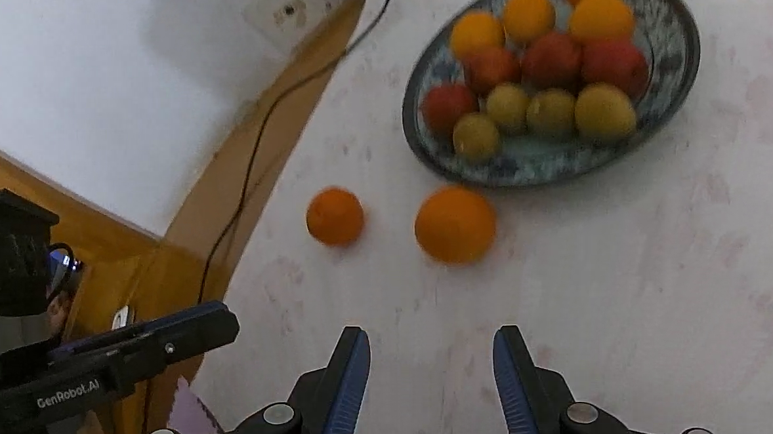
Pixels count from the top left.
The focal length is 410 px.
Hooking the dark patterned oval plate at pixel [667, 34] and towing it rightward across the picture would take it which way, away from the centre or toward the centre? Away from the centre
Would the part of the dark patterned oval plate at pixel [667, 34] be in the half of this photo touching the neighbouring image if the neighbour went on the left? No
